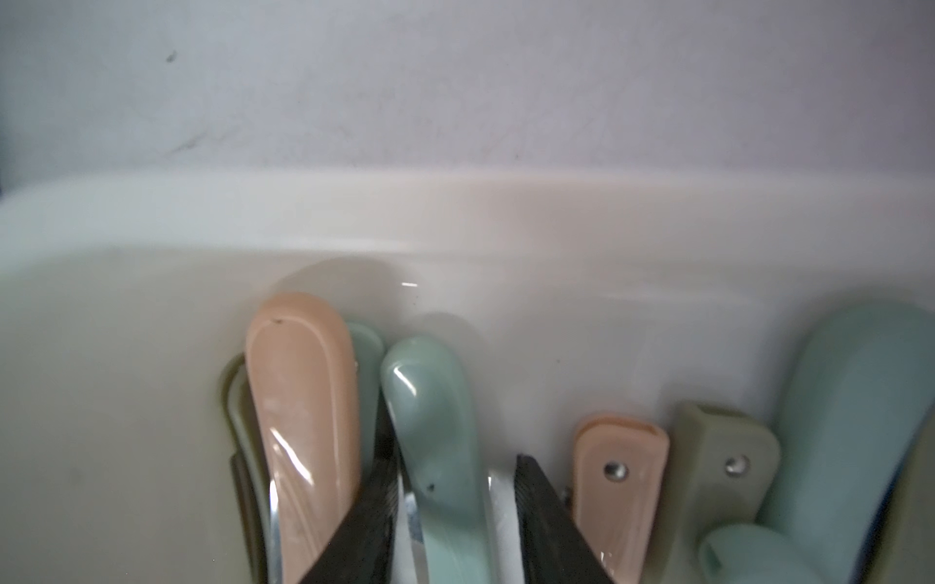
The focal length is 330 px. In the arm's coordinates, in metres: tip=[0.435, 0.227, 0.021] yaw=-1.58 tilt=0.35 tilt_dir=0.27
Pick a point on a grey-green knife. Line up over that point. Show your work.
Grey-green knife: pixel (429, 405)
Where the gripper would land: (457, 478)
Gap right in the image ≈ -0.006 m
Gap up in the image ≈ 0.024 m
Image right, in the arm's axes = (cos(yaw), sin(yaw)) = (cos(-1.58), sin(-1.58)) = (-0.009, -1.000)
Image up, in the arm's axes = (-sin(yaw), cos(yaw)) = (1.000, -0.009)
Move = gap right × image right + gap up × image up = -0.006 × (-0.009, -1.000) + 0.024 × (1.000, -0.009) = (0.024, 0.006) m
New position = tip + move = (0.435, 0.227) + (0.024, 0.006) = (0.459, 0.233) m
Distance to move = √(0.024² + 0.006²) = 0.025 m
Lined up before moving (within 0.02 m)? 0.025 ≥ 0.02, so no
